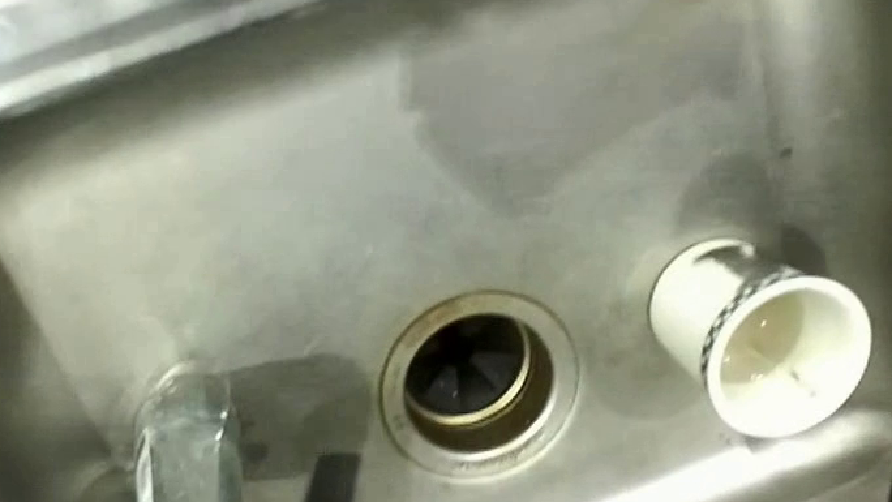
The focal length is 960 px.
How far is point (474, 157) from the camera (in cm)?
48.1
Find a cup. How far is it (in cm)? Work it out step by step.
Pixel: (770, 337)
Endpoints: (650, 302), (858, 385)
Span in pixels = √((858 − 650)² + (385 − 302)²) = 224 px
True span ≈ 11.5 cm
Depth = focal length × true span ÷ span in pixels = 960 × 11.5 ÷ 224 = 49.3 cm
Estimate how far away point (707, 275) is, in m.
0.495
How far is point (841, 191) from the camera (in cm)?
52.4
